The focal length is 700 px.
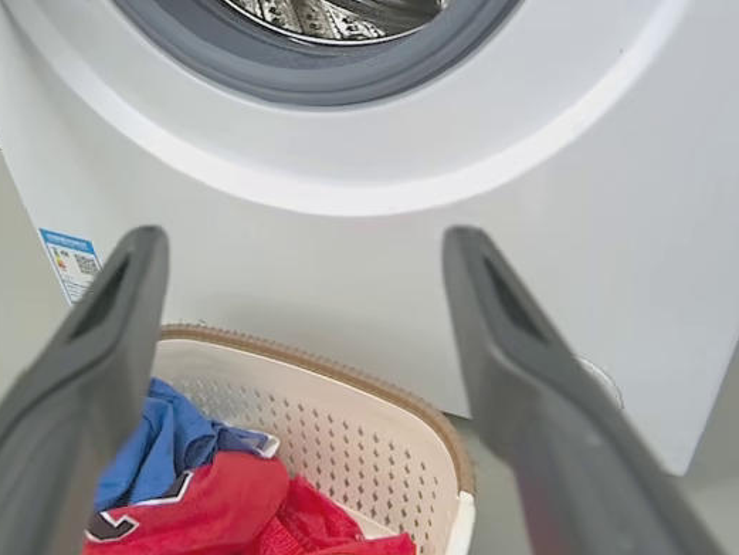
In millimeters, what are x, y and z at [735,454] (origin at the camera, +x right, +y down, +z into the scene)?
(304, 147, 635)

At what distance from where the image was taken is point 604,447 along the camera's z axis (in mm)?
77

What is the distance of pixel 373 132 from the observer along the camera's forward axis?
47.9cm

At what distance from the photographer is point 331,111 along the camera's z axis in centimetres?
48.1

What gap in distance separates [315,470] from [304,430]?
0.128 feet

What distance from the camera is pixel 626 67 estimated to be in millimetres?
385

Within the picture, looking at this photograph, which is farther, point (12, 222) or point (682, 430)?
point (12, 222)

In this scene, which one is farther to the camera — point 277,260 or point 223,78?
point 277,260

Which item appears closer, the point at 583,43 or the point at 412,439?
the point at 583,43

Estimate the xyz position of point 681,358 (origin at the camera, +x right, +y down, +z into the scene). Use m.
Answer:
(0.207, 0.053, 0.502)

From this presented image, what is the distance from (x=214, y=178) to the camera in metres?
0.544

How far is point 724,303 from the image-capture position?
460mm

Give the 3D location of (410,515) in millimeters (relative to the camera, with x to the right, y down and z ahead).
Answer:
(28, 179, 557)

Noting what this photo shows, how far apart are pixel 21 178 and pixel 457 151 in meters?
0.418

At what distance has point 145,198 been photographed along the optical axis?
1.913ft

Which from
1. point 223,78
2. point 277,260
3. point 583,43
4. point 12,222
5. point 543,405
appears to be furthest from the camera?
point 12,222

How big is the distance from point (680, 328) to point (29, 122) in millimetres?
532

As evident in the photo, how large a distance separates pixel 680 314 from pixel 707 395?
3.07 inches

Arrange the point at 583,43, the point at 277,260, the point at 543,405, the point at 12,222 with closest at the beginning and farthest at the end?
the point at 543,405, the point at 583,43, the point at 277,260, the point at 12,222

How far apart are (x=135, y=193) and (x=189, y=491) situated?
0.256 meters

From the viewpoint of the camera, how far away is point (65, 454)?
0.246 ft

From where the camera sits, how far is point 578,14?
1.261ft

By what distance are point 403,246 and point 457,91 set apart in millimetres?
125
